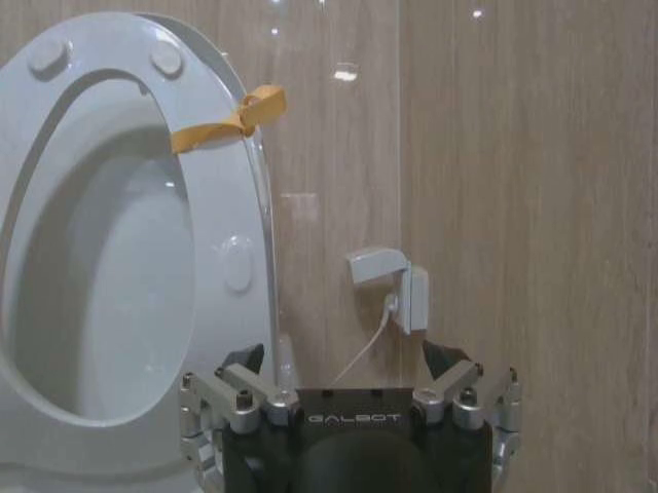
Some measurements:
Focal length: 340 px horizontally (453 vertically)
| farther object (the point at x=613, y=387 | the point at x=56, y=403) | the point at x=56, y=403 |
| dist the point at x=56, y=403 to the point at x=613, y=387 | 0.622 m |
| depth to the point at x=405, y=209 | 0.791 m |
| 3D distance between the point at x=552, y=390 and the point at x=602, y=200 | 0.174 m |
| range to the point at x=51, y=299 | 0.414 m |
